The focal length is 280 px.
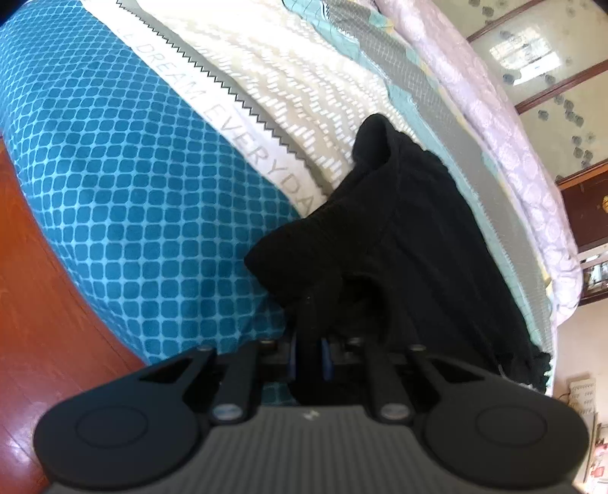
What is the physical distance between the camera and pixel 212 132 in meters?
0.19

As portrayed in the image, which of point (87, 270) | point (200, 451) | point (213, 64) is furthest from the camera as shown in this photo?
point (213, 64)

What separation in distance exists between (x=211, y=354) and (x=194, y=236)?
94 mm

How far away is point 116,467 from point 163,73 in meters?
0.26

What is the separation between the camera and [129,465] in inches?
1.45

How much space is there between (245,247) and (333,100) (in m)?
0.23

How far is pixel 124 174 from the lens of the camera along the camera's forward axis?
0.14 metres

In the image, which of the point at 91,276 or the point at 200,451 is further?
the point at 91,276

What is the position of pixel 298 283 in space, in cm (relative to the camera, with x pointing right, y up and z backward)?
(-0.7, -1.2, -16.4)

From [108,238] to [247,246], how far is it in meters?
0.09

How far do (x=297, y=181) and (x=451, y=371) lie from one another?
185mm

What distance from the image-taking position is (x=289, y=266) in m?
0.16

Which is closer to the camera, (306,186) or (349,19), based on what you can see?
(306,186)

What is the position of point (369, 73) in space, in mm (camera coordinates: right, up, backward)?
(92, 292, -366)

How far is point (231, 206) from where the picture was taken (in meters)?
0.18

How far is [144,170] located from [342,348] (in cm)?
15.7

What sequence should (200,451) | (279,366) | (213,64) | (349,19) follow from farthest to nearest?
(349,19) → (213,64) → (279,366) → (200,451)

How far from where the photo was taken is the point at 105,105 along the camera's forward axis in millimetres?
141

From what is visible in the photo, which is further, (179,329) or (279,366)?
(179,329)

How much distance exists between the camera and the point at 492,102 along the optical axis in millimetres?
755

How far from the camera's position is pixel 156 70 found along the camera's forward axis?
0.17 m

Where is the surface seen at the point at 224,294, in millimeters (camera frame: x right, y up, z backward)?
(-51, -19, -164)

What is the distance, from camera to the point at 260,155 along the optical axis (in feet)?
0.69
